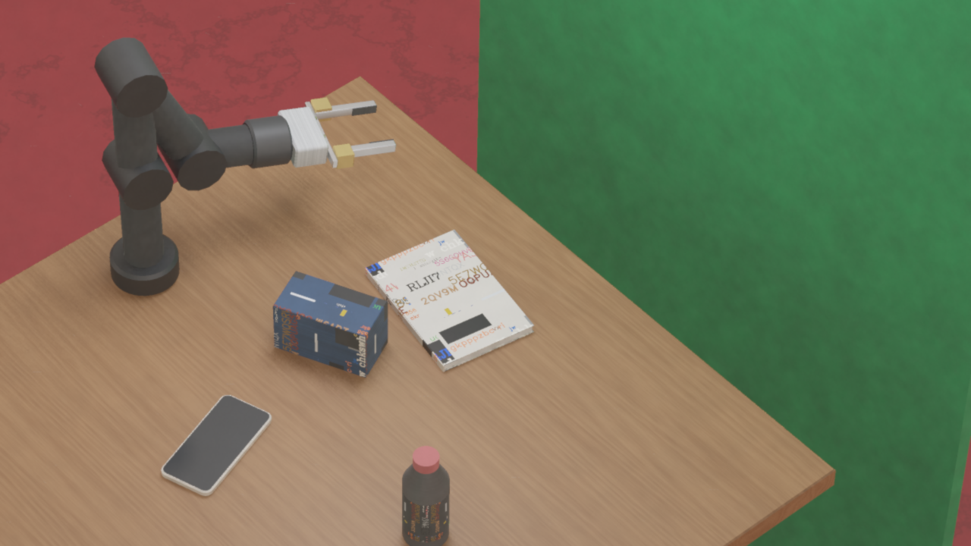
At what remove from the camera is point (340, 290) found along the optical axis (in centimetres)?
438.0

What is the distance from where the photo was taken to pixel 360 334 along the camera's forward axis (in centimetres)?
433.4

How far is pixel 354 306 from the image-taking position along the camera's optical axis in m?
4.363

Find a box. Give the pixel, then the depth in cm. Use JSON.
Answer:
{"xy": [330, 324], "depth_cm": 434.4}

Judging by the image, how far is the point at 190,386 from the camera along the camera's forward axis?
14.342ft

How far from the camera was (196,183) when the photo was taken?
4416 mm

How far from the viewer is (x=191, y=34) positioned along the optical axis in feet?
19.140

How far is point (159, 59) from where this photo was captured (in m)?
5.794

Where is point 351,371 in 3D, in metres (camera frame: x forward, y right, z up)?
(4.386, -0.158, -0.116)

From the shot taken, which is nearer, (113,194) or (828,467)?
(828,467)

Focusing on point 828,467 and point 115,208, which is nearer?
point 828,467

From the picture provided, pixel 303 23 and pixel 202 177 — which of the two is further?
pixel 303 23

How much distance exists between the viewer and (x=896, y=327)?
4.451 m

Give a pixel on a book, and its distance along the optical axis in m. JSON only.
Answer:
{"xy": [449, 300], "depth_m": 4.456}

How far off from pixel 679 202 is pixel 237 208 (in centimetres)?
56.7

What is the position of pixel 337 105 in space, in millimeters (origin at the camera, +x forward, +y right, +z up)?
(4514, -181, 204)

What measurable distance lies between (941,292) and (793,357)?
36.9 cm

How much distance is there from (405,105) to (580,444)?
4.938 feet

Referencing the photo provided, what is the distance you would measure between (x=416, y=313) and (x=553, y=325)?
165mm
